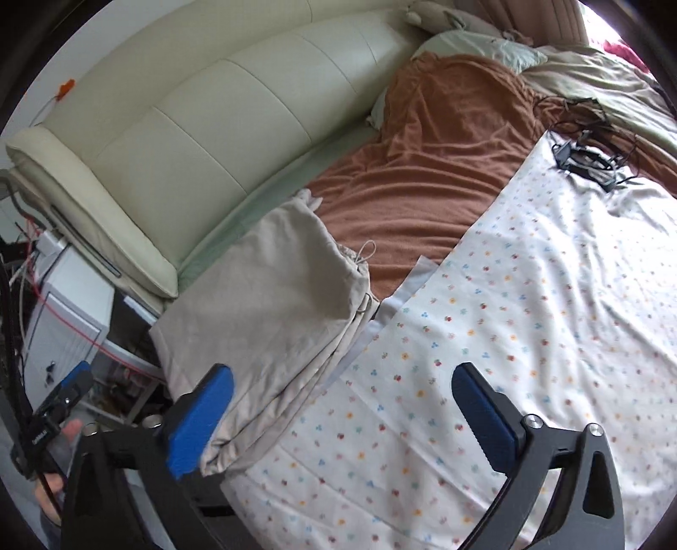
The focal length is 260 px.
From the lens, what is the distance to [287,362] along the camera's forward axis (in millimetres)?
268

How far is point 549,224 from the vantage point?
10.79 inches

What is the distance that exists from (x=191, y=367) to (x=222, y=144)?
0.47 m

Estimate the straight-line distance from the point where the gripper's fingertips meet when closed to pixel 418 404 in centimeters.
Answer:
13.9

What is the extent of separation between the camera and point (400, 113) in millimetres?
548

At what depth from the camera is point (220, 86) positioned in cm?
41.8

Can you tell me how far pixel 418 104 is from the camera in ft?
1.67

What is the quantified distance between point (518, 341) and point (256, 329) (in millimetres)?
295

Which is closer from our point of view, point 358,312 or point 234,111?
point 358,312

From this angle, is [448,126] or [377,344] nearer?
[377,344]

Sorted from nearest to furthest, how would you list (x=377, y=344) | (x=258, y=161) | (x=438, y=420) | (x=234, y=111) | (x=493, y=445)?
(x=493, y=445)
(x=438, y=420)
(x=377, y=344)
(x=234, y=111)
(x=258, y=161)

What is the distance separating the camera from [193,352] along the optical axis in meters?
0.31

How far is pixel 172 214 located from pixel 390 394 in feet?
1.82

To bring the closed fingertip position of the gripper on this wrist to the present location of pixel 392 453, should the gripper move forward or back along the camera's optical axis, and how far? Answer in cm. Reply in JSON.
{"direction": "forward", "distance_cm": 7.8}

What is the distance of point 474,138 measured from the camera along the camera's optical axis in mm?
445

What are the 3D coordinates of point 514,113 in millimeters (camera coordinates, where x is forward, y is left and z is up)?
(411, -407, 421)

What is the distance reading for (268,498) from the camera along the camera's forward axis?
203mm

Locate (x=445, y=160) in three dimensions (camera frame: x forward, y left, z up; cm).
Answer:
(42.3, -19.3, 24.6)

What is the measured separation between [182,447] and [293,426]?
216 mm

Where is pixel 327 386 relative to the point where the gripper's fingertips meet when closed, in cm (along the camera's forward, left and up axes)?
(14.4, 1.7, -6.7)

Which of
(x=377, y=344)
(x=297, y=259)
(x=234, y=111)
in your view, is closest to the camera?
(x=377, y=344)

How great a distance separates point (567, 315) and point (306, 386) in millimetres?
293

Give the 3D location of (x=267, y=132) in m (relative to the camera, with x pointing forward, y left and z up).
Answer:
(0.524, 0.177, 0.378)

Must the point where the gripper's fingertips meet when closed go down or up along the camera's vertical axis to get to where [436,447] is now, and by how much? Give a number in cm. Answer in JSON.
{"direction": "down", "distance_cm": 10.2}

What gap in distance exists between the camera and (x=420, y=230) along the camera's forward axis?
0.36m

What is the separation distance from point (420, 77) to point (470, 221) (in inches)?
20.11
